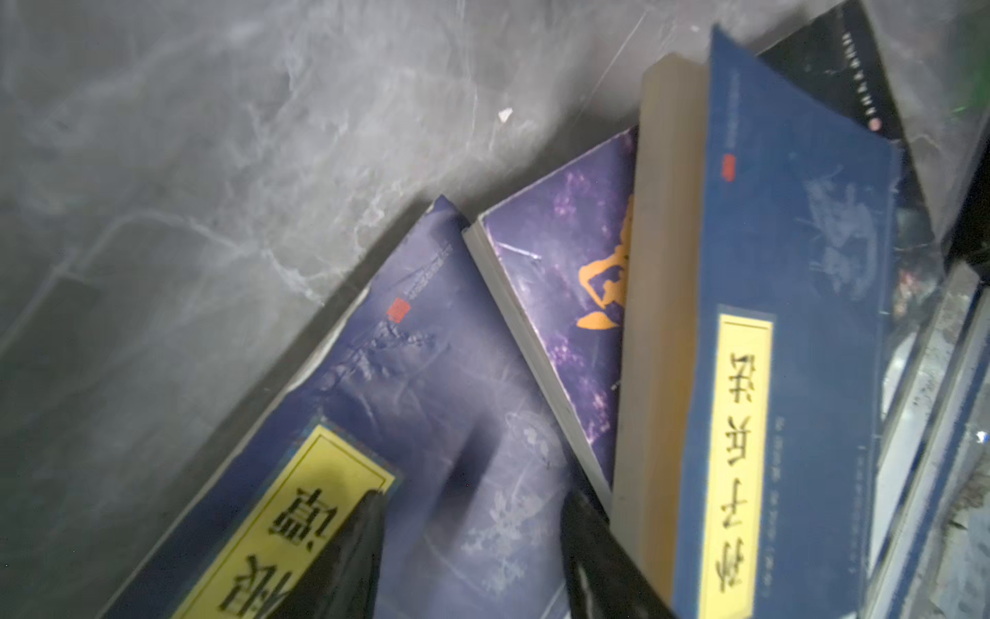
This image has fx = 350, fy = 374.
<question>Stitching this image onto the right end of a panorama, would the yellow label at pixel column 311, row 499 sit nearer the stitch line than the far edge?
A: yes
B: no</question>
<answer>A</answer>
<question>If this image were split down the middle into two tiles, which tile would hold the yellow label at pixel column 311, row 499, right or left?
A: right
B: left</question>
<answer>B</answer>
